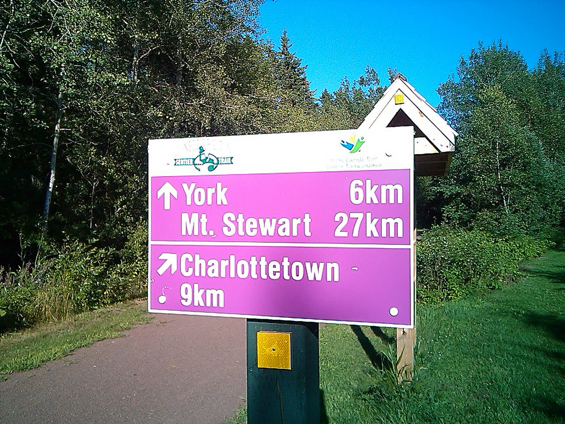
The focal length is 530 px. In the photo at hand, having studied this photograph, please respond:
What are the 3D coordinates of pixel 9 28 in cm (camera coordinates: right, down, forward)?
(-456, -306, 879)

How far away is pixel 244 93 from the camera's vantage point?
17188 mm

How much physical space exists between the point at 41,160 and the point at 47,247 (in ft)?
9.67

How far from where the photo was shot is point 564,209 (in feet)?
94.8

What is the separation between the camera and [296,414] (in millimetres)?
2299

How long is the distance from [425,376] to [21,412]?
389cm

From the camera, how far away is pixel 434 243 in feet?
38.1

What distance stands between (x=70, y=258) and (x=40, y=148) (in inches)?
123

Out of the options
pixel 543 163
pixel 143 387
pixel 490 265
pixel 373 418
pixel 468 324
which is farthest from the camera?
pixel 543 163

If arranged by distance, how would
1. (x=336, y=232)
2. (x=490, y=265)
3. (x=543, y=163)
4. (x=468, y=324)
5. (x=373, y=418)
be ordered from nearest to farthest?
(x=336, y=232), (x=373, y=418), (x=468, y=324), (x=490, y=265), (x=543, y=163)

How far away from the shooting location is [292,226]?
7.48 feet

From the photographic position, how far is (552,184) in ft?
88.3

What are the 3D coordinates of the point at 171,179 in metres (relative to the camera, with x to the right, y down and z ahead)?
(-0.52, -0.15, 2.48)

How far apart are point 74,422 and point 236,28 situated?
1326 cm

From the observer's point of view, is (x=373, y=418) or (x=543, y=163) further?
(x=543, y=163)

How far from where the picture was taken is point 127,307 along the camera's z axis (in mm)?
10984

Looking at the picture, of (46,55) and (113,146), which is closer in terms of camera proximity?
(46,55)

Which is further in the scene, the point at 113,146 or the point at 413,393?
the point at 113,146

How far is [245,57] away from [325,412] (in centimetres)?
1420

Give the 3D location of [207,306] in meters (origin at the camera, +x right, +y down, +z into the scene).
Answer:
(-0.35, 0.43, 2.41)

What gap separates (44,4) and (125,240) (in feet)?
21.1

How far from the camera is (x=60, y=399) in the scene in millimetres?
5215

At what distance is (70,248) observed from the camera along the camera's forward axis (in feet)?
35.7
